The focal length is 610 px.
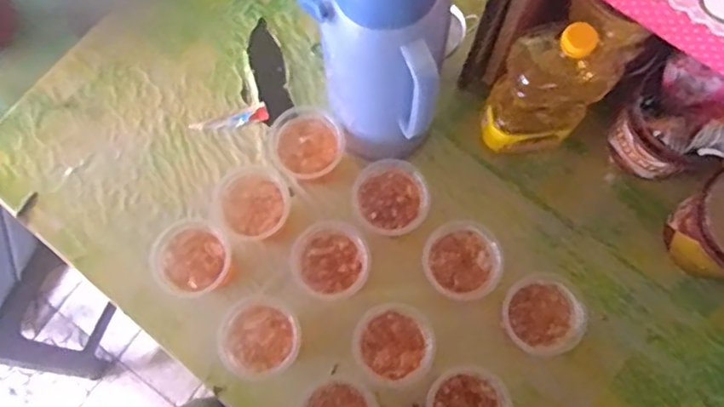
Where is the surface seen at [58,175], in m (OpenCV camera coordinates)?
(-0.419, -0.038, 0.839)

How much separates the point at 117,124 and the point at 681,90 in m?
0.734

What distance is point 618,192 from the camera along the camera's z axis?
82.2 centimetres

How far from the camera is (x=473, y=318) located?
0.774m

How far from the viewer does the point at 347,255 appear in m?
0.710

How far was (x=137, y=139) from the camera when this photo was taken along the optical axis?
85.1cm

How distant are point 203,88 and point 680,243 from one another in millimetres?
672

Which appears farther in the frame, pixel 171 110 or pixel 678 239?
pixel 171 110

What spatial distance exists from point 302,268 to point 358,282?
0.218 ft

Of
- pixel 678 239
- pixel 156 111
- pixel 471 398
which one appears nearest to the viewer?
pixel 471 398

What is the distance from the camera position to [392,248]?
2.637 ft

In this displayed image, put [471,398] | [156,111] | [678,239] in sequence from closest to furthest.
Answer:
[471,398] → [678,239] → [156,111]

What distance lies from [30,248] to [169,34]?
54.6 cm

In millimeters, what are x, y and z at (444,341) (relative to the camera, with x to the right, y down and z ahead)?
(104, 175, 771)

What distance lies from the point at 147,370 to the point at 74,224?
809mm

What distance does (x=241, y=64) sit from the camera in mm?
866

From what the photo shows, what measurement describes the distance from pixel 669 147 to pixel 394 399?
44.1cm

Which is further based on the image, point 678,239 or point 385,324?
point 678,239

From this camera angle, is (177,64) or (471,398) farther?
(177,64)

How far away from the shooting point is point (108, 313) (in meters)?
1.420

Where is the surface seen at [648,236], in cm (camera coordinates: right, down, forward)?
(37.9, 4.3, 80.2)

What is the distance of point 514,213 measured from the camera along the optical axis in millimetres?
829

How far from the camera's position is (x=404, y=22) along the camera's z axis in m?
0.524
